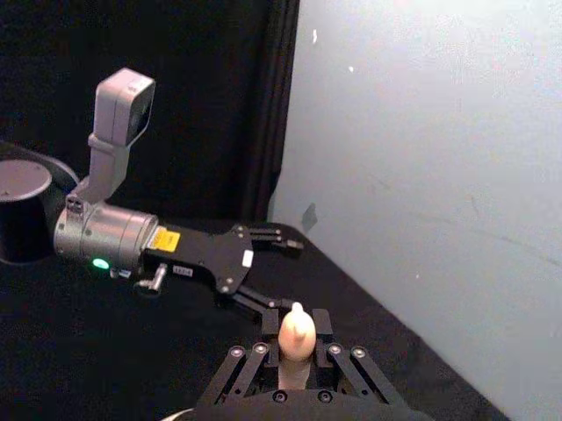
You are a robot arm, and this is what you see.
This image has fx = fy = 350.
Next: the surface at (502, 41) or the surface at (372, 208), which is closer to the camera?
Answer:
the surface at (502, 41)
Based on this photo, what's the distance between the surface at (372, 208) and the surface at (428, 364)? Roughly is fine.
Answer:
26 cm
Measure the straight-line distance from the surface at (502, 41) to the surface at (171, 12). Roughly is fine.
Answer:
69 cm
Tell me how far into the scene the surface at (428, 364) sits, measured from the camera. Roughly is fine.
Answer:
43 cm
In this image, is the surface at (482, 235) over 20 cm away from the camera?
Answer:
yes
Does the surface at (171, 12) sit beyond the 200 cm mark from the camera?
Answer:
no
When you look at this photo, can you tell me which of the two, the surface at (556, 168) or the surface at (122, 192), is positioned farther away from the camera that took it?
Answer:
the surface at (122, 192)
